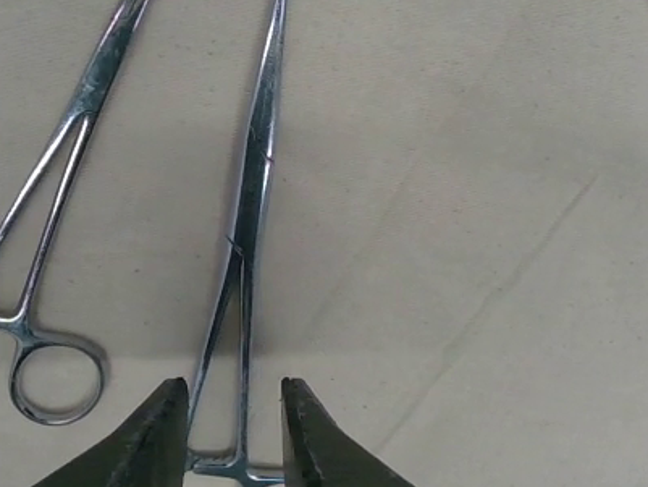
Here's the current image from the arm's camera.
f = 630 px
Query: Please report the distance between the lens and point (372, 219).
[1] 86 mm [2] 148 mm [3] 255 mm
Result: [2] 148 mm
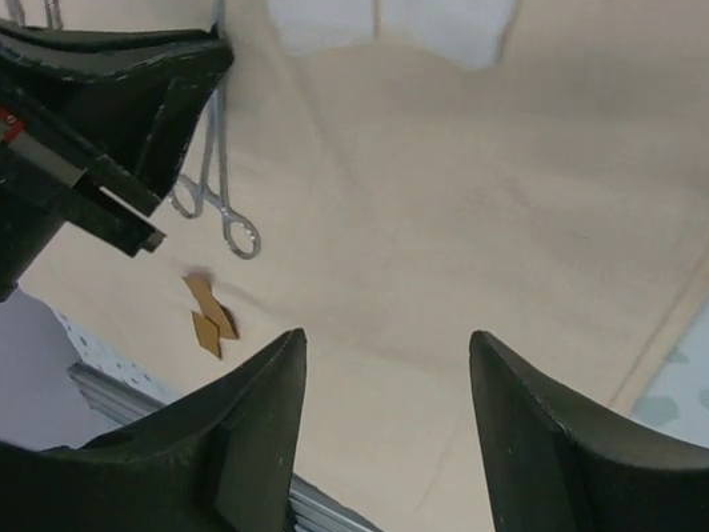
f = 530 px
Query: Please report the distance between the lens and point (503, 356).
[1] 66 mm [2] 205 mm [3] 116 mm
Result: [3] 116 mm
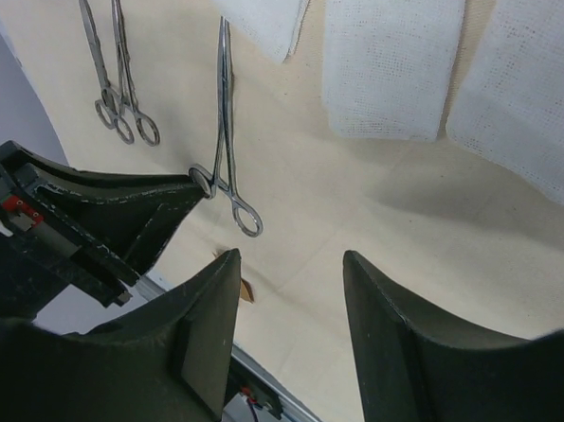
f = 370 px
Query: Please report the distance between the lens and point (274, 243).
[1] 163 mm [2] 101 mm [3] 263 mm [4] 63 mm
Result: [3] 263 mm
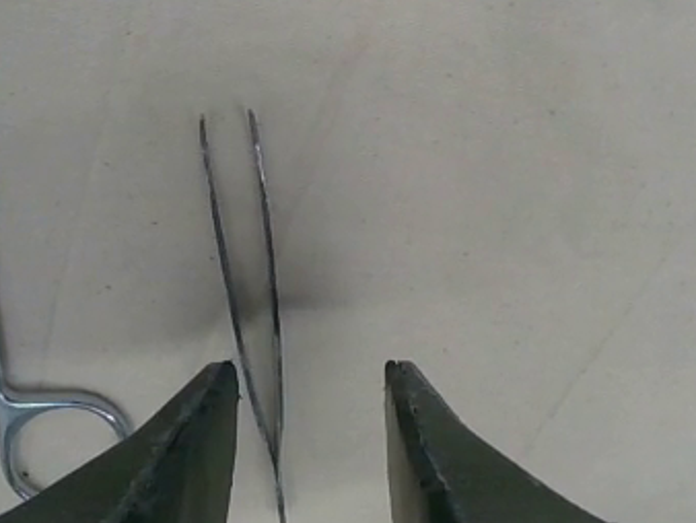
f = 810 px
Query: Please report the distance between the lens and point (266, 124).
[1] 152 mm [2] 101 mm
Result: [1] 152 mm
